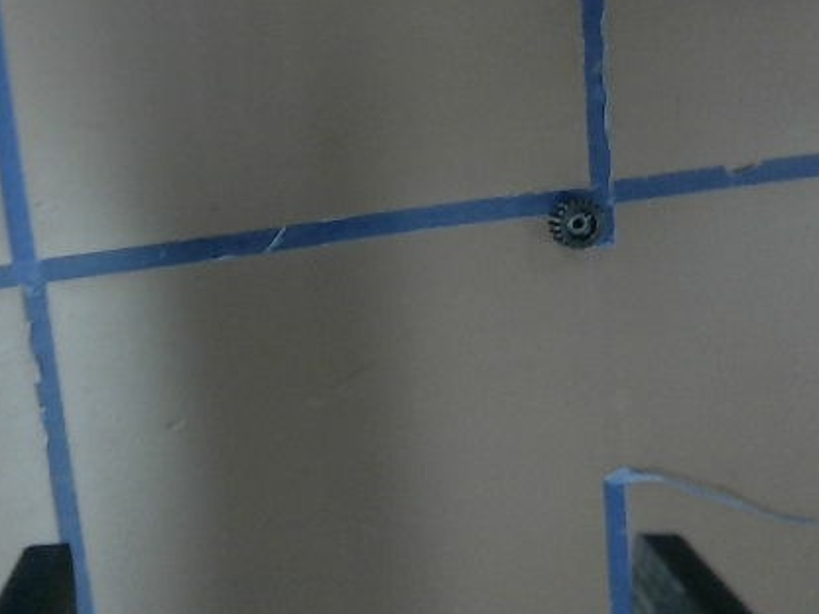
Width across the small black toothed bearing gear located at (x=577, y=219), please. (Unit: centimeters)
2.3 centimeters
